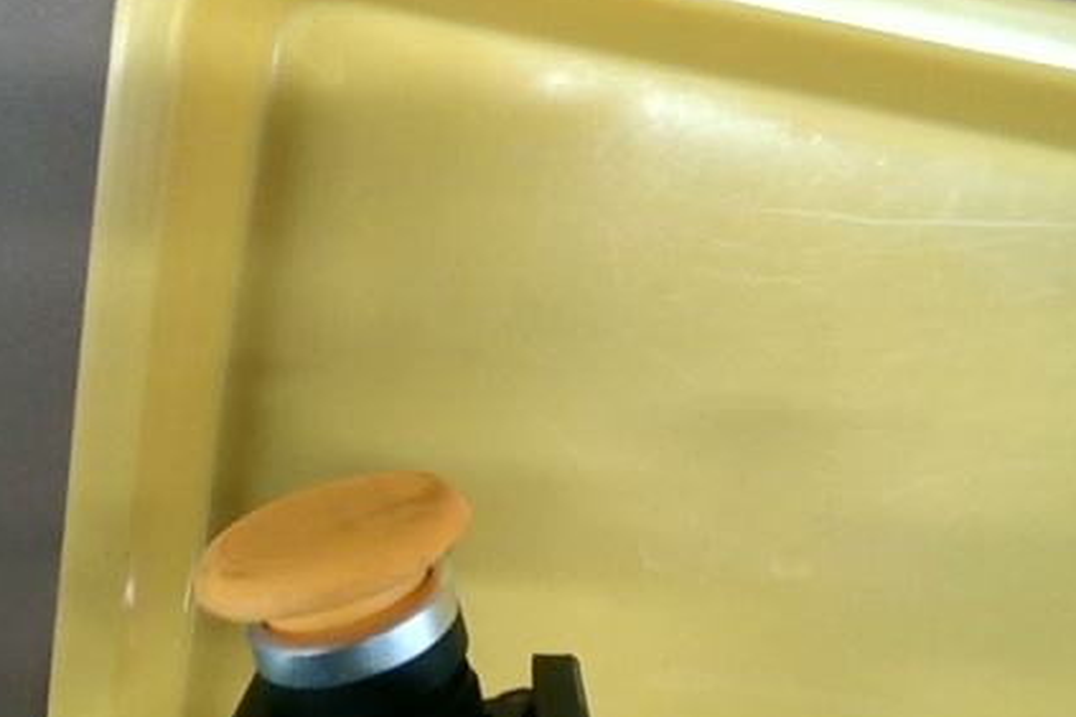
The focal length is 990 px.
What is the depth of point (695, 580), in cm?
23.9
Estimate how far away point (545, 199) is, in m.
0.219
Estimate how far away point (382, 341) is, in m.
0.230
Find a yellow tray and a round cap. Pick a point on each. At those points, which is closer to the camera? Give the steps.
Yellow tray: at (822, 303), depth ≈ 22.1 cm
Round cap: at (319, 563), depth ≈ 12.7 cm
Compare the depths: 12.7 < 22.1
Closer: round cap
